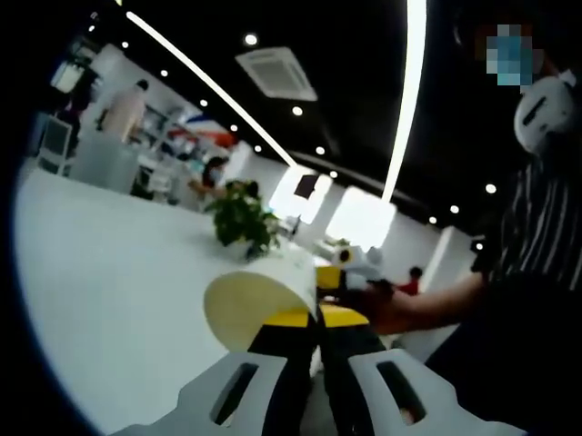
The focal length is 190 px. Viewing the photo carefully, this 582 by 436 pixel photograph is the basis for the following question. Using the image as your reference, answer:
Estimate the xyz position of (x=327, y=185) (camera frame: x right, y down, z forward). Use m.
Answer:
(0.513, -1.187, 5.988)

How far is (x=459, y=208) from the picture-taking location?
3496 mm

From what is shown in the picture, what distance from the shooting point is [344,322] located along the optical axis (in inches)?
3.52

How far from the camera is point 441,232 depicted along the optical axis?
481.7cm

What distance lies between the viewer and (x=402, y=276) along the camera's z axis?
491.9 centimetres

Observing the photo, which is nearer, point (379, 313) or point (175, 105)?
point (379, 313)

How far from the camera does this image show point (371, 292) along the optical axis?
0.867 ft

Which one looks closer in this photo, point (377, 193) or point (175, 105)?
point (175, 105)

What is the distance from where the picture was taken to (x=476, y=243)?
373.7 cm

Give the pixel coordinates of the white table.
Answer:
(109,272)

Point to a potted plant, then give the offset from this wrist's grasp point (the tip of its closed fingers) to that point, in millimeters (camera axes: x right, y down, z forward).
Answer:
(244, 217), offset (-280, -76, 655)

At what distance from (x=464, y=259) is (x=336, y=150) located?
432.0 cm

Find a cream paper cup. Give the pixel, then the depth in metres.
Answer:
(260, 296), 0.099 metres

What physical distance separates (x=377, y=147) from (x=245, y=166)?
498.7 cm

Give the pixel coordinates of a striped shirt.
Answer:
[546, 226]

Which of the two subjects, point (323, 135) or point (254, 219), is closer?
point (254, 219)

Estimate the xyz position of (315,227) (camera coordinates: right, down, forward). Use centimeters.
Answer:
(10.9, 11.7, 576.6)

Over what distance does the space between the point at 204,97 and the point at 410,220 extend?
6852 mm

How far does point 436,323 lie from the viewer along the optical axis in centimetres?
29.6

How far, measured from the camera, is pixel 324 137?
400.9cm

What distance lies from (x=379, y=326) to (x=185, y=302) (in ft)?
1.485
